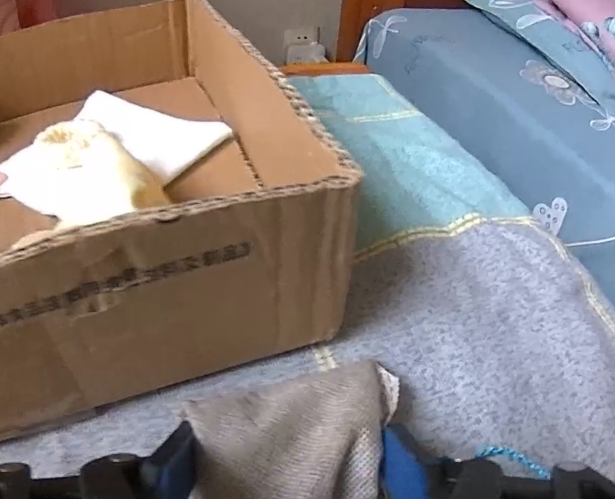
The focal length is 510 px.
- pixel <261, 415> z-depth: 14 cm.
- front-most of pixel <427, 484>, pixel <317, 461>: Pixel <427, 484>.
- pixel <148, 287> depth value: 14 cm.
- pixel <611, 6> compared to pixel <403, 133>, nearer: Pixel <403, 133>.
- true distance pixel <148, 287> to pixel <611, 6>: 97 cm.
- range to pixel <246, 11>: 102 cm.
